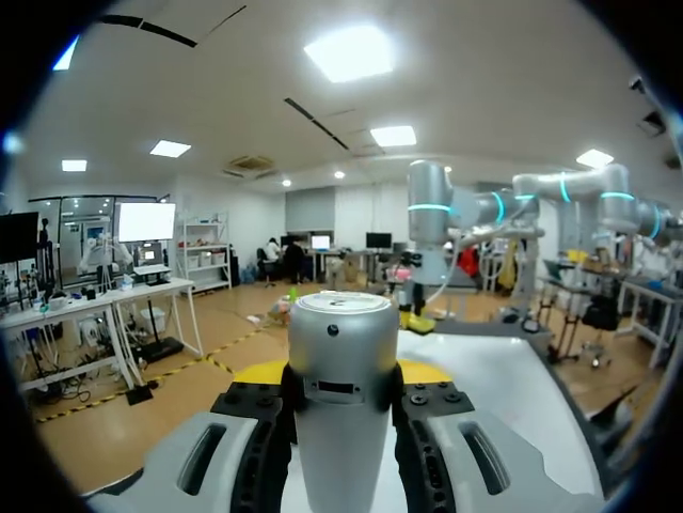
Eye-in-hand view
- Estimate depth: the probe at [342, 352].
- 83 millimetres
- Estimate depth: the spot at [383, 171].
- 4402 millimetres
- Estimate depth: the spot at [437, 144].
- 3079 millimetres
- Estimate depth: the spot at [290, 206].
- 5735 millimetres
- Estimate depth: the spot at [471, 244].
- 1491 millimetres
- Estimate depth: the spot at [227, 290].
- 4391 millimetres
